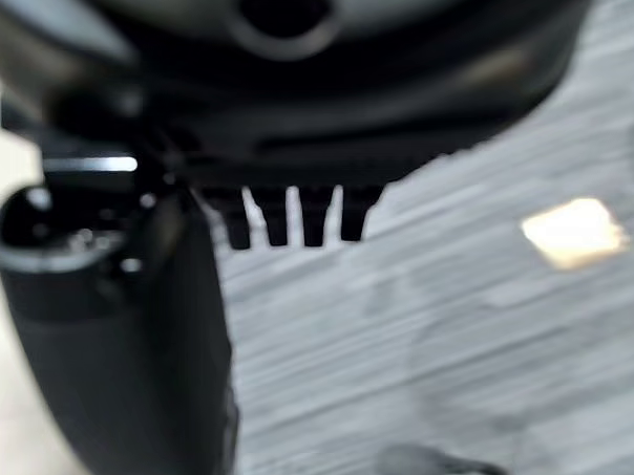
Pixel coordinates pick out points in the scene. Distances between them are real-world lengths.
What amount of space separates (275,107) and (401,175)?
0.04m

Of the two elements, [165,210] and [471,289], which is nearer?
[165,210]

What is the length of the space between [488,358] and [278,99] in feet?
2.05

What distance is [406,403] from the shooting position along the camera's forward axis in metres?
0.56

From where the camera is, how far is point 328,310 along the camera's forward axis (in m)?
0.66

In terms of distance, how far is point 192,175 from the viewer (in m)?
0.07

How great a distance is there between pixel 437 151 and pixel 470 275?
0.61 meters

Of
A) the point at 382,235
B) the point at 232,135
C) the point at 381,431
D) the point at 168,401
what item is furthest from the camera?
the point at 382,235

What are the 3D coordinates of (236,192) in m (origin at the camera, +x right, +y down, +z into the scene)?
(-0.023, -0.013, 0.091)

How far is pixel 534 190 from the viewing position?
24.52 inches

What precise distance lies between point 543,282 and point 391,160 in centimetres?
63.0

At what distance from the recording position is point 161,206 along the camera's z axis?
0.07 m

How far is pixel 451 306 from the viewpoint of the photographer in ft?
1.96

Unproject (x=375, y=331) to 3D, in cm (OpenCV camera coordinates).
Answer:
(11.4, 18.5, 62.1)

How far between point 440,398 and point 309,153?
604 mm

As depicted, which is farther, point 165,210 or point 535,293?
point 535,293

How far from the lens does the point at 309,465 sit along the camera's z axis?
56.8 cm

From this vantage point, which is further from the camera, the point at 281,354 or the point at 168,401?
the point at 281,354

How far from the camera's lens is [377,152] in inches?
2.63

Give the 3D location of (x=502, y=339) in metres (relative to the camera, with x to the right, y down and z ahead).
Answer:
(0.320, 0.176, 0.554)

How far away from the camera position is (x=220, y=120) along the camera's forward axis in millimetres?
55

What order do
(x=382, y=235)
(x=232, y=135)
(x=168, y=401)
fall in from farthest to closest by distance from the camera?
(x=382, y=235) > (x=168, y=401) > (x=232, y=135)

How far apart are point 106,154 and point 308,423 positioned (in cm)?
65.1
